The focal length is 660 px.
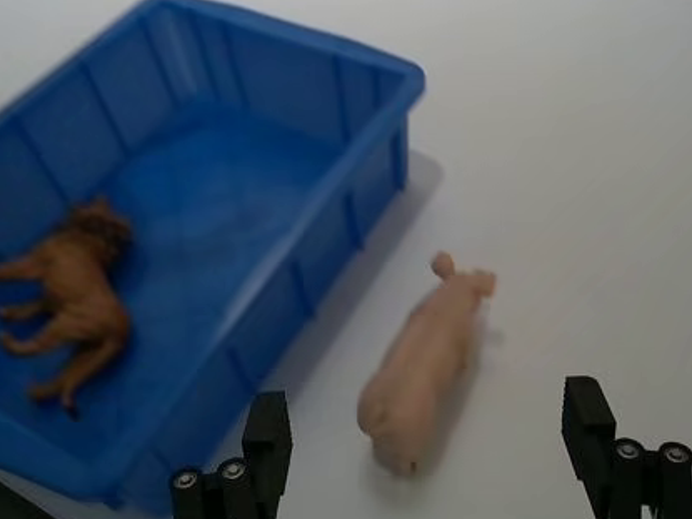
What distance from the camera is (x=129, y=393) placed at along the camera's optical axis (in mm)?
319

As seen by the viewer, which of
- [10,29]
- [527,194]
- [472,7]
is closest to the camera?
[527,194]

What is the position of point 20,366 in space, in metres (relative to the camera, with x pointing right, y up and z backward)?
(-0.154, -0.051, -0.328)

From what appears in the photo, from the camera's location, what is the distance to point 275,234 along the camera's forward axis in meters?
0.363

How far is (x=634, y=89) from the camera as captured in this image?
0.404 m

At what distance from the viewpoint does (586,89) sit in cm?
41.0

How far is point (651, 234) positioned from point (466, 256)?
0.101m

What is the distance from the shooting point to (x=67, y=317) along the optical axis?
31.3cm

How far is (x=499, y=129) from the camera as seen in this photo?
39.8 cm

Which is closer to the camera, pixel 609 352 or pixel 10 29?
pixel 609 352

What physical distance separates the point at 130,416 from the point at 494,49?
0.323 m

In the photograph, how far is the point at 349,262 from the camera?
1.143ft

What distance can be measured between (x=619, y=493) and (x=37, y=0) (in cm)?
55.9

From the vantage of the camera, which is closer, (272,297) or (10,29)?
(272,297)

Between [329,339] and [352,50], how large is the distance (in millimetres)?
149

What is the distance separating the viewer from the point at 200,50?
0.398 meters

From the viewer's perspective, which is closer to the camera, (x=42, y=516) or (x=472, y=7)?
(x=42, y=516)

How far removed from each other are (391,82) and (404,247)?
8.7 centimetres

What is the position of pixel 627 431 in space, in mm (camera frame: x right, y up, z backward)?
(124, -76, -280)

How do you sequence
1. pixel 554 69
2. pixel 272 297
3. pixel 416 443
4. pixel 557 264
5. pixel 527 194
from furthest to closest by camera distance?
1. pixel 554 69
2. pixel 527 194
3. pixel 557 264
4. pixel 272 297
5. pixel 416 443

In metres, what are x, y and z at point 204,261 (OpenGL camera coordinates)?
(-0.075, -0.001, -0.358)

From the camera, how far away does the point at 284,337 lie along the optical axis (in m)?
0.313
